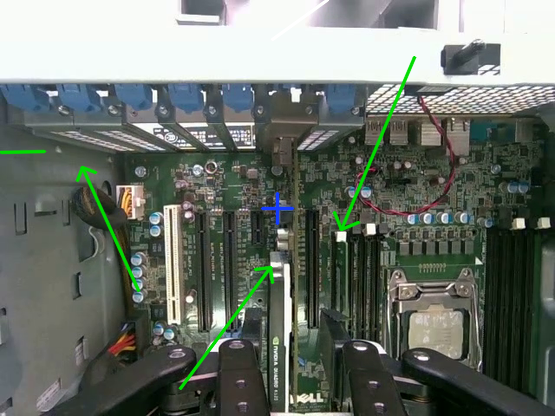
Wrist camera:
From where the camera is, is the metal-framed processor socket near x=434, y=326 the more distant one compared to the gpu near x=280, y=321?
yes

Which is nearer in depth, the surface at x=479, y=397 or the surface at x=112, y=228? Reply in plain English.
the surface at x=479, y=397

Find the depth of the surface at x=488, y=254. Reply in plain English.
Its depth is about 266 mm.

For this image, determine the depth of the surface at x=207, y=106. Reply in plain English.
The surface at x=207, y=106 sits about 143 mm away.

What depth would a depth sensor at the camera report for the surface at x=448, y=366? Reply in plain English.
94 mm.

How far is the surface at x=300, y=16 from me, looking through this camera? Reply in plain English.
The depth is 265 mm.

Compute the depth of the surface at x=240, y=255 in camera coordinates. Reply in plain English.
That's 257 mm.

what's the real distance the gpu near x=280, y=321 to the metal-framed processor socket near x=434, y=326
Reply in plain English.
About 148 mm apart.

